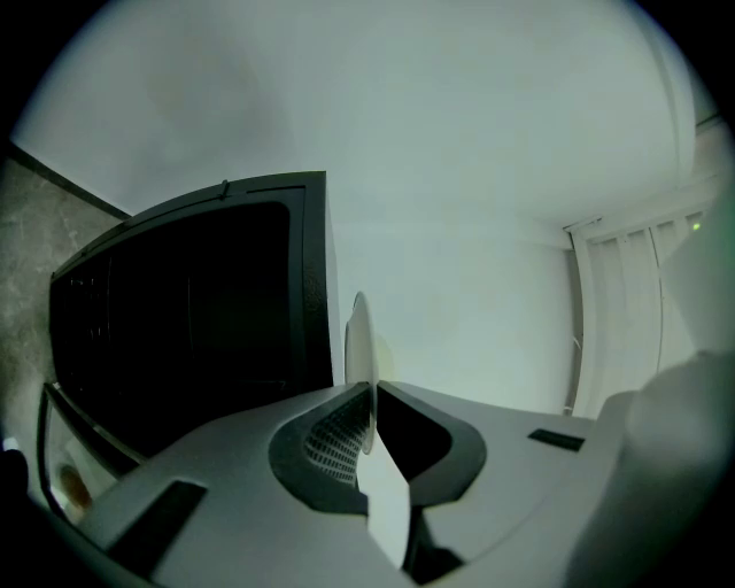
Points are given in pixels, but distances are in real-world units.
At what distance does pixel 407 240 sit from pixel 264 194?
0.602 m

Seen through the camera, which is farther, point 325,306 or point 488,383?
point 488,383

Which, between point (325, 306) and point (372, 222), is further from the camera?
point (372, 222)

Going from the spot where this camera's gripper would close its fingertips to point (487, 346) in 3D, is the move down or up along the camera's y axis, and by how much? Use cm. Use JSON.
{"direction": "down", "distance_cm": 18.2}

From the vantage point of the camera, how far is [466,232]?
72.7cm

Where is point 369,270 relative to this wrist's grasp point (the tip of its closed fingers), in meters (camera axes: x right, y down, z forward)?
(-0.009, -0.145, 0.528)

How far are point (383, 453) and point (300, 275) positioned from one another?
76.4 centimetres

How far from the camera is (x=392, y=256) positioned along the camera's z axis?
658 mm

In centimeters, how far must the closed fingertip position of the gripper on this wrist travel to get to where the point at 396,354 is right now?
54.4

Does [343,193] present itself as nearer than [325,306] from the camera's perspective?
No

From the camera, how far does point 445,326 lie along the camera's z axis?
664 millimetres

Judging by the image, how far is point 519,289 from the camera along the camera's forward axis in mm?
764

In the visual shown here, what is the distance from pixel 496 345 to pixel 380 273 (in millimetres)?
651

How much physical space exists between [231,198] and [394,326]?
1.927 feet

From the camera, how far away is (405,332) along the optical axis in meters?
0.634

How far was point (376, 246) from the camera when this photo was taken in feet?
2.140

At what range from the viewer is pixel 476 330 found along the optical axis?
2.260ft

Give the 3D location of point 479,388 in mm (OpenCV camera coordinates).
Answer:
(506, 433, 665)

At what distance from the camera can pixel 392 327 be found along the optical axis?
628 millimetres

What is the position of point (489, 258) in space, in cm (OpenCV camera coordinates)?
(58.6, -17.7, 74.0)

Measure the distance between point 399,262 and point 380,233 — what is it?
135mm

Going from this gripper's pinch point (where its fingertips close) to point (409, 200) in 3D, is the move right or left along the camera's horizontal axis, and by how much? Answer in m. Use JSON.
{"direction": "right", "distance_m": 0.153}

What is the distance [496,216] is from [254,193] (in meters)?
1.018

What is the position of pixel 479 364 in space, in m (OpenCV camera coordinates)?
(0.496, 0.314, 0.677)

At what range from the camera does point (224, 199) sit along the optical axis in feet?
0.446
